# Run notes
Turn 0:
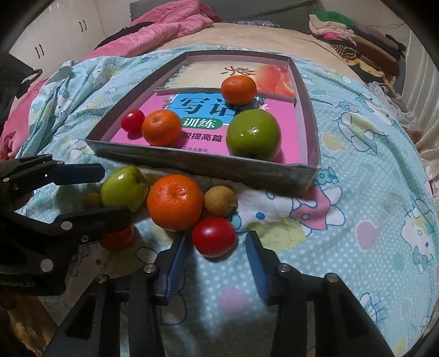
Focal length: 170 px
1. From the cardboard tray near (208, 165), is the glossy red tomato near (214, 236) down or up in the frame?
Down
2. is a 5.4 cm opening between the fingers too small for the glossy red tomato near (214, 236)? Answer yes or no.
No
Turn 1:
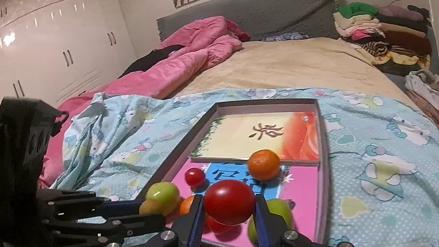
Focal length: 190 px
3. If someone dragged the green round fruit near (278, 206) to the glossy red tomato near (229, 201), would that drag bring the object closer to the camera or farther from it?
Closer
